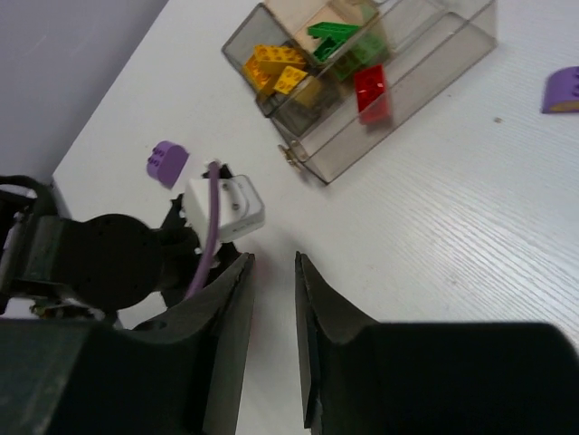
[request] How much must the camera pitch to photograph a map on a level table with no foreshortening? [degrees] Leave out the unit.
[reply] 36
